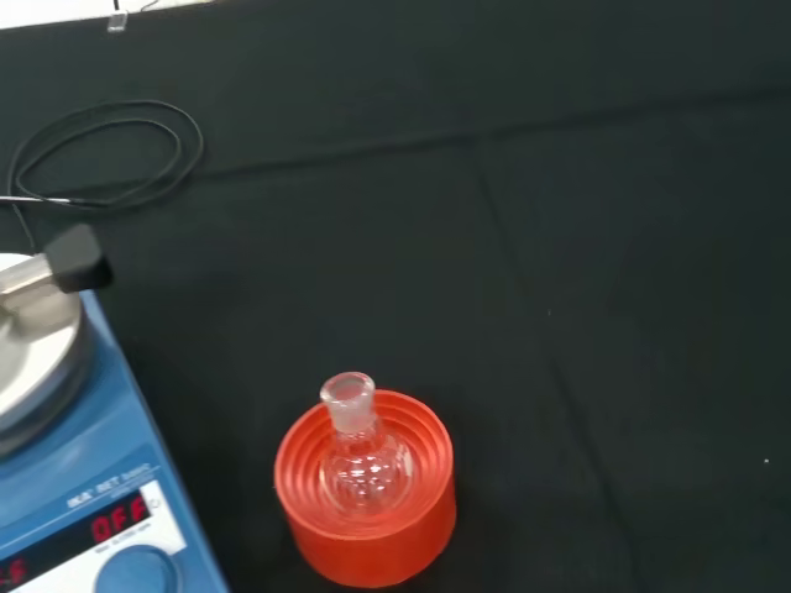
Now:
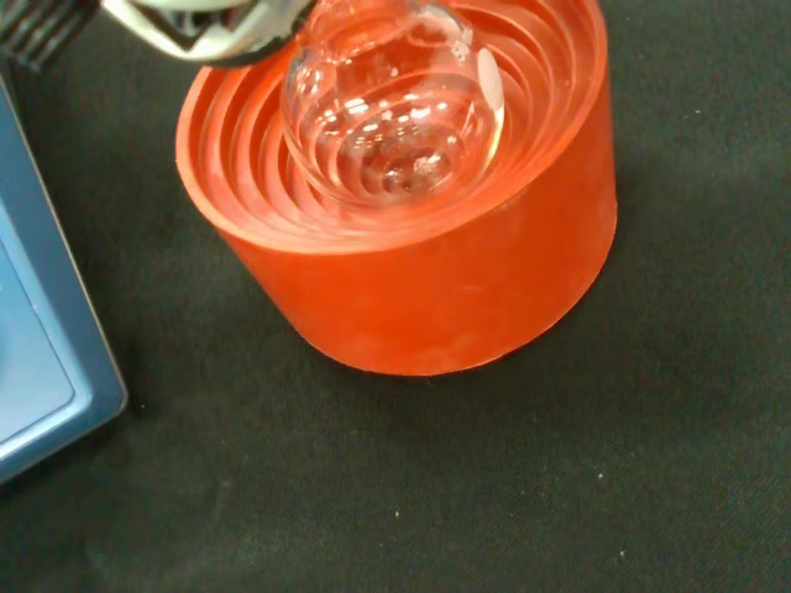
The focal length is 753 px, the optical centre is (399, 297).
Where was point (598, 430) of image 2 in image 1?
out of view
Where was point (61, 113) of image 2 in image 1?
[163, 426]
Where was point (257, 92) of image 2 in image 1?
[304, 452]
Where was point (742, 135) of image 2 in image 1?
[507, 478]
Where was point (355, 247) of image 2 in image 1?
[357, 537]
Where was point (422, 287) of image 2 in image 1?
[380, 552]
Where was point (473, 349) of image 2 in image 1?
[395, 576]
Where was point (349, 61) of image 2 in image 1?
[353, 454]
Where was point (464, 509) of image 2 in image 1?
out of view
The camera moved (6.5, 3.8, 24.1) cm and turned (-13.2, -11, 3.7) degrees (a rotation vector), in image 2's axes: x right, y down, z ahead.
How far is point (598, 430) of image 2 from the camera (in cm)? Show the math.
Match in image 1: out of view, so can't triangulate
Depth by eye ≈ 16.1 cm
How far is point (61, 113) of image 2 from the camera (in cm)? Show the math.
Match in image 1: (163, 426)
Lens distortion: small
Without the rotation = (163, 426) rotated by (13.2, 11, -3.7) degrees = (320, 259)
Shift in x = 320 - 61 = 259 px
Pixels from centre = 320 - 399 = -79 px
Depth = (focal length * move right - pixels from centre * move ahead) / shift = (753 * 6.5 - (-79) * 24.1) / 259 = (4894.5 - (-1903.9)) / 259 = 6798.4 / 259 = 26.2 cm
